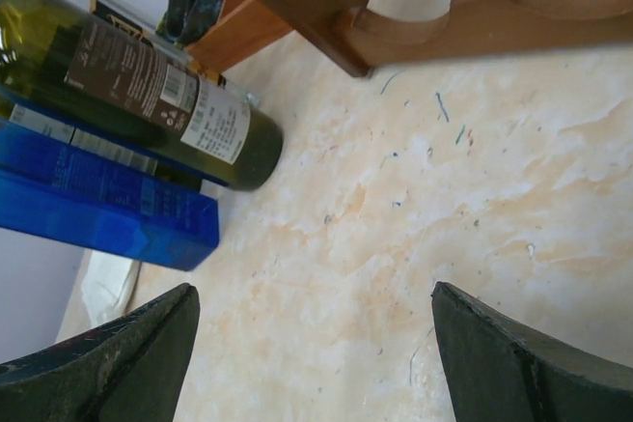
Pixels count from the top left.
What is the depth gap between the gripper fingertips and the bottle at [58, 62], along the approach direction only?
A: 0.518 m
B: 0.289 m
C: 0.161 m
C
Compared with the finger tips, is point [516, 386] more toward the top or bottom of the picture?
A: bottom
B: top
A
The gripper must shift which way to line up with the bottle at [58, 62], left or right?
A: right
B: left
B
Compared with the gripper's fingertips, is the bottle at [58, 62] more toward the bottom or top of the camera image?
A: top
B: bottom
A
